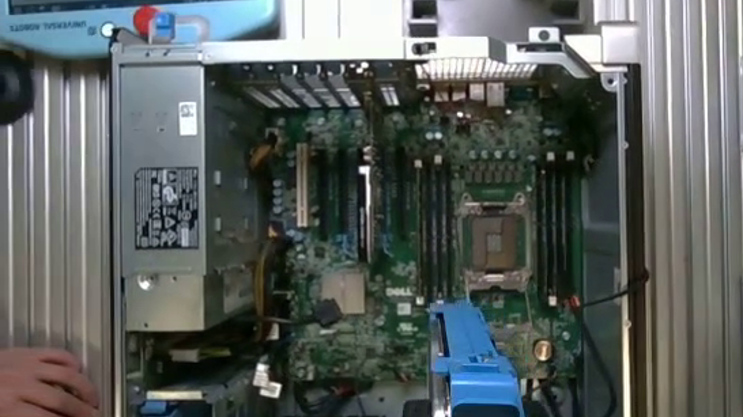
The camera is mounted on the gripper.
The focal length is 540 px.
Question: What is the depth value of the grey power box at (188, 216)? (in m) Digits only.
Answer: 0.416

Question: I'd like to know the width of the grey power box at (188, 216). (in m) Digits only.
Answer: 0.130

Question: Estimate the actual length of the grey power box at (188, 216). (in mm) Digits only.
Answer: 207

